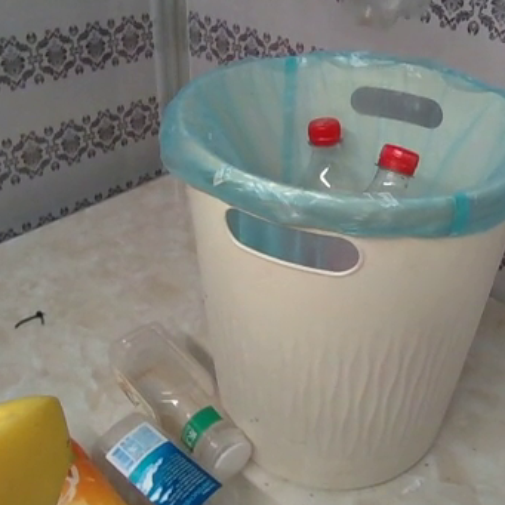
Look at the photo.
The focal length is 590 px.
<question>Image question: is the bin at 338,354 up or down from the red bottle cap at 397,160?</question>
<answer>down</answer>
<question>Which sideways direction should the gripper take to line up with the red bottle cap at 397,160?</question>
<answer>right</answer>
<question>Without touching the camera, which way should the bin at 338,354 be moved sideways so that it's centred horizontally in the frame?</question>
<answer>left</answer>
